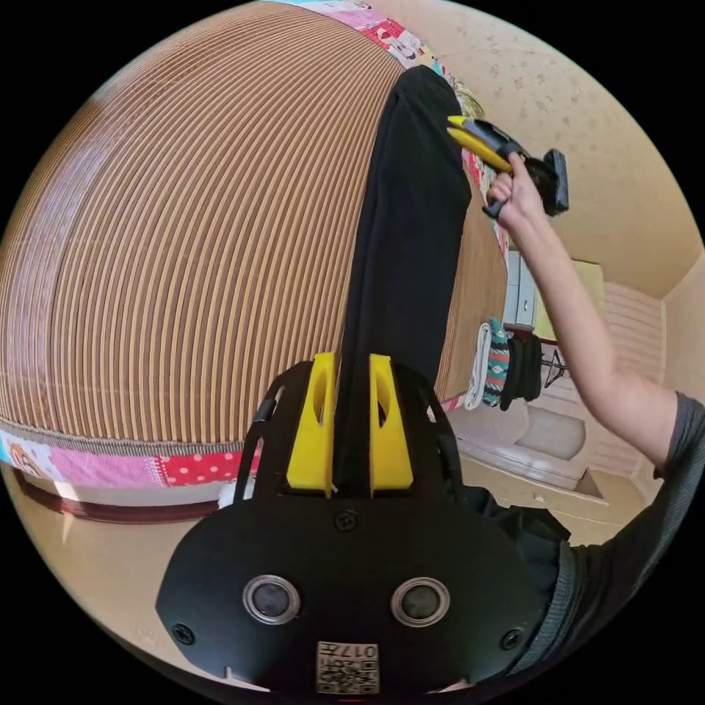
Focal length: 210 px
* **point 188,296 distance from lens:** 11.6 cm
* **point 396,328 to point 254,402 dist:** 20.5 cm
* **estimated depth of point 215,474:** 15.9 cm
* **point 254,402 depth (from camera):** 17.1 cm
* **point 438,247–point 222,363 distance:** 38.2 cm
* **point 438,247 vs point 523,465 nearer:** Point 438,247
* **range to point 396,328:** 28.6 cm
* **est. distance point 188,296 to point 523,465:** 335.5 cm
